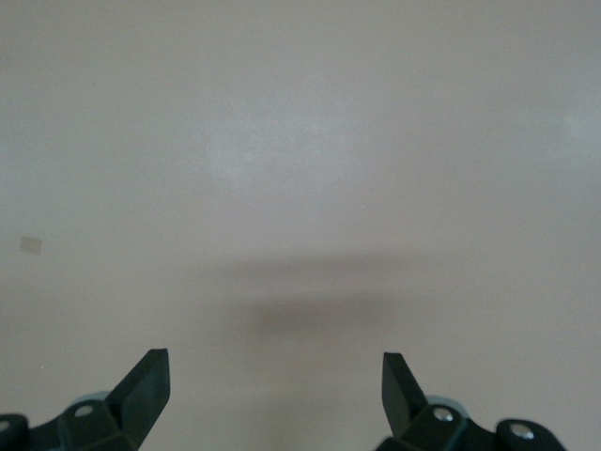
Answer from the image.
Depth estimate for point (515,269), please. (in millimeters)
573 mm.
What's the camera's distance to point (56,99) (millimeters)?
530 mm.
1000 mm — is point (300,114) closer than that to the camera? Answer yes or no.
Yes.
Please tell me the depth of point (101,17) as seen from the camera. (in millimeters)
523 mm.
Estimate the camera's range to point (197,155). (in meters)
0.543 m.
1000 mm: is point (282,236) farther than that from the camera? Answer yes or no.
No.
